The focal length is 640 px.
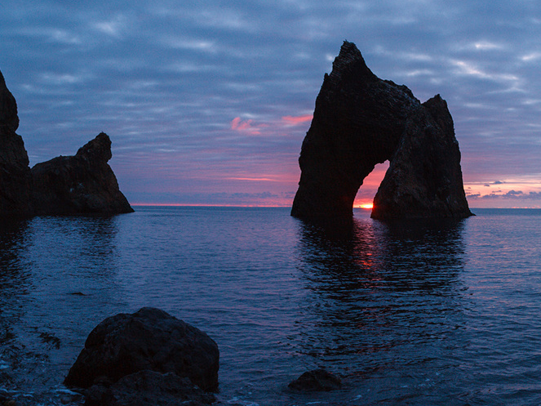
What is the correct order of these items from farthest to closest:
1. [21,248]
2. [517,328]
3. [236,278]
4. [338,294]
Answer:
[21,248], [236,278], [338,294], [517,328]

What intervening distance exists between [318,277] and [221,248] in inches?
853

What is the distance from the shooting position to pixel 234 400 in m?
13.0

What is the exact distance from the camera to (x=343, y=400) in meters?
12.8

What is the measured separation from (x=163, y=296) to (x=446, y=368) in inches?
564

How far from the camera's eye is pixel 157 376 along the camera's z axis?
11.7 meters

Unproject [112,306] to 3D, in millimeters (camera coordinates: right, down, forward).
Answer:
(-5175, 3531, 22946)

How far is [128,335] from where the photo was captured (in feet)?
45.4

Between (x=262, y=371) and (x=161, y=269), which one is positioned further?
(x=161, y=269)

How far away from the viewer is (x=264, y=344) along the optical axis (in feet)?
58.8

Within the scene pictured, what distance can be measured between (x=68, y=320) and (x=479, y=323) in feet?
42.2

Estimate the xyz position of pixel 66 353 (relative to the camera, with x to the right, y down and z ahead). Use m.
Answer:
(-4.76, 3.63, 16.45)

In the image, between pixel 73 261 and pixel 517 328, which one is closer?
pixel 517 328

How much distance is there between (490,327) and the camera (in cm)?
1958

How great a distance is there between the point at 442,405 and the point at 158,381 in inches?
210

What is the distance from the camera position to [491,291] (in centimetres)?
2801

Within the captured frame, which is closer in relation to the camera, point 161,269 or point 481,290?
point 481,290

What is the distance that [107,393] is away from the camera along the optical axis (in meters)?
11.5

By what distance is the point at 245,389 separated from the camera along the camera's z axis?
13780 millimetres

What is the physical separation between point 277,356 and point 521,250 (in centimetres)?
4226

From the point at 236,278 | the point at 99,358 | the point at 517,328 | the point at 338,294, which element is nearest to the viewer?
the point at 99,358

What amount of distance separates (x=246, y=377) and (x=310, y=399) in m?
2.24

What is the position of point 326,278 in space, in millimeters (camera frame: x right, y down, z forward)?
(3118, 3913, 33369)
